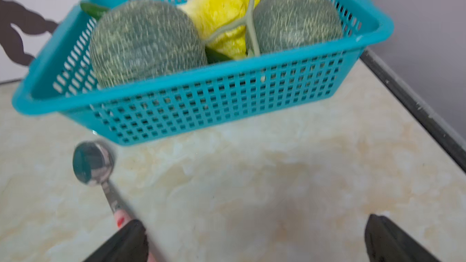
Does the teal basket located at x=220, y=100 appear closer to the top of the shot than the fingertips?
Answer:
yes
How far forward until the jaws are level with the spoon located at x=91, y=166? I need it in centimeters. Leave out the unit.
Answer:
12.2
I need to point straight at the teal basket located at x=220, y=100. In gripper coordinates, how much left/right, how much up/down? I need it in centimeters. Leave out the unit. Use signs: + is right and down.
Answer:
(-4.1, 2.1)
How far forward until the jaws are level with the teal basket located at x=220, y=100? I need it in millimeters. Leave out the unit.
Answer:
155
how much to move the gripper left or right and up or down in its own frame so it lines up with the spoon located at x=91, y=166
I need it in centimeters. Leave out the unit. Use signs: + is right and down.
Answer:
(-17.4, 7.7)
